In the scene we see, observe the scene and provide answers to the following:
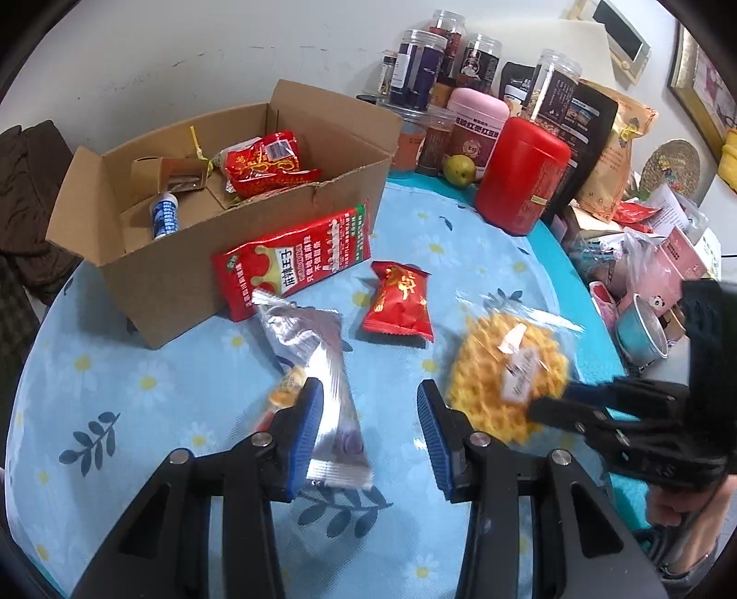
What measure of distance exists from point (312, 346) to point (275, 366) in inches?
1.87

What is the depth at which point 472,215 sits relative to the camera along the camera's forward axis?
0.346 meters

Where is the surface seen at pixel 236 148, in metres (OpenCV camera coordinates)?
(-0.157, -0.194, 0.270)

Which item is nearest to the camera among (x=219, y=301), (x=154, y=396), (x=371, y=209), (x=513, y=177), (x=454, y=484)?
(x=454, y=484)

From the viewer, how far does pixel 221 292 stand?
176 millimetres

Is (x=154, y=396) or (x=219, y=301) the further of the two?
(x=219, y=301)

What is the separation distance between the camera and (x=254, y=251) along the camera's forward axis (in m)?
0.166

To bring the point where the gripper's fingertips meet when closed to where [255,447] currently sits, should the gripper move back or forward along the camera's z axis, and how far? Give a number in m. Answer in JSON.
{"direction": "back", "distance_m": 0.060}

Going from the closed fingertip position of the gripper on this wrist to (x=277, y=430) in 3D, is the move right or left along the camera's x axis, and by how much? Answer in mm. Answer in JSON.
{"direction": "left", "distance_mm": 28}

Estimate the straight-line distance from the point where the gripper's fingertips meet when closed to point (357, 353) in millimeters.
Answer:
62

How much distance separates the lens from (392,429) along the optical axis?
162mm

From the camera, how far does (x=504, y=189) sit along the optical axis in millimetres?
306

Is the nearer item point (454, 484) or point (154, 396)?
point (454, 484)

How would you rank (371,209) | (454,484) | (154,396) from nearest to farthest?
(454,484)
(154,396)
(371,209)

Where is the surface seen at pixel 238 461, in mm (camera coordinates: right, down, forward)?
(-35, 41, 64)

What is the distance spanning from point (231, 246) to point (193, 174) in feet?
0.603

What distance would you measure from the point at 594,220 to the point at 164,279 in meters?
0.519

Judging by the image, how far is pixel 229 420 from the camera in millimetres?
145

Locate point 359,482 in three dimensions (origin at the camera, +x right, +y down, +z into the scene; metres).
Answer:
(-0.004, 0.086, 0.123)

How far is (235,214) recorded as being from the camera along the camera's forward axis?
0.139m

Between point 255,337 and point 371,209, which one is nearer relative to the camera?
point 255,337

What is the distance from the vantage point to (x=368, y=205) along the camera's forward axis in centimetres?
21.8

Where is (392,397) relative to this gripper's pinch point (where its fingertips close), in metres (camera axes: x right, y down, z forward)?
(0.016, 0.020, 0.044)

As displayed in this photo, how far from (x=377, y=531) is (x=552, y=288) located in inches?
11.58

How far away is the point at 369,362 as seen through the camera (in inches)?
7.39

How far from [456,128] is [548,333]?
370mm

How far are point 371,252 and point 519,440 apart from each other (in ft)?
0.651
